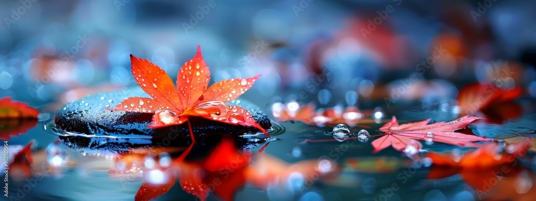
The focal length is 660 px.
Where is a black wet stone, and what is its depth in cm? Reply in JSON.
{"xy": [138, 123], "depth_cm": 27.8}
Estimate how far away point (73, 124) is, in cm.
28.7
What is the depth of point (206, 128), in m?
0.28
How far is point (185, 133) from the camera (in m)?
0.28
